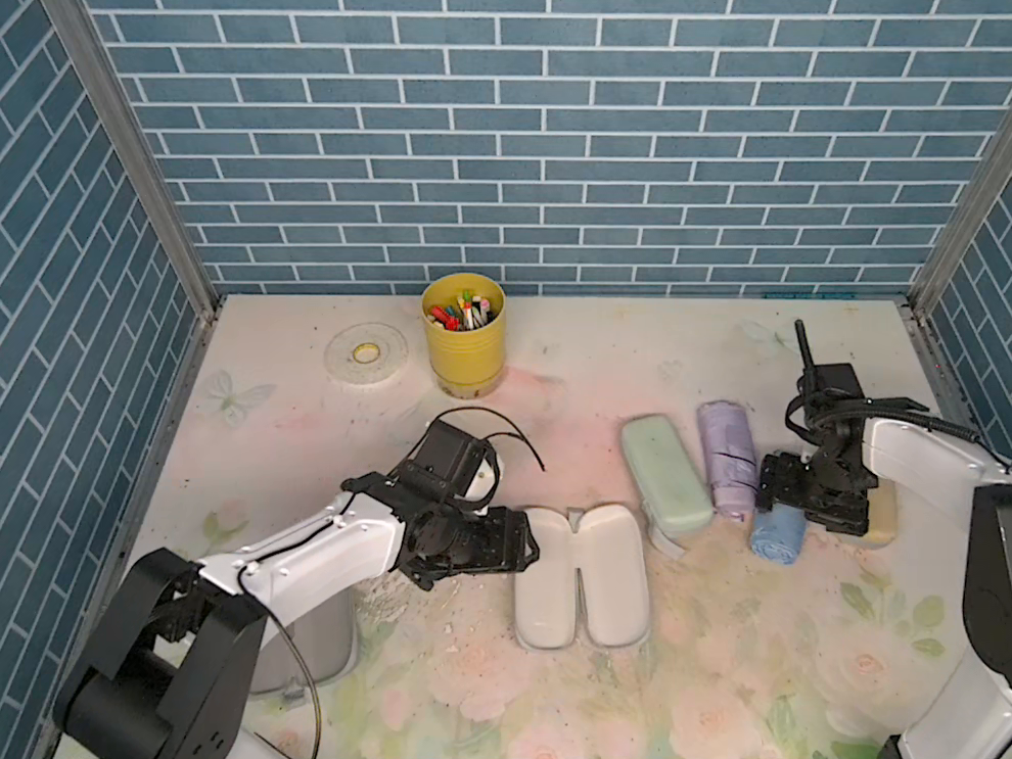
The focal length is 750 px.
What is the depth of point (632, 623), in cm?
88.2
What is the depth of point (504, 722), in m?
0.82
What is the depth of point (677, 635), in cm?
88.8
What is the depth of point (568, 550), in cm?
94.6
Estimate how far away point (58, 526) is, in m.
0.89
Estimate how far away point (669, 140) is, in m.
1.04
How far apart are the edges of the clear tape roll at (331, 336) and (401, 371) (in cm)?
12.8
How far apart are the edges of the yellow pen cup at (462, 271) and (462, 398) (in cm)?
18.3
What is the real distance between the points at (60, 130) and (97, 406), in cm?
34.2
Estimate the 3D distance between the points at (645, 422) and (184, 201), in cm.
75.4
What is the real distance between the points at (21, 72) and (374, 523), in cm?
66.7
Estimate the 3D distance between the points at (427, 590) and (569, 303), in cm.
52.7
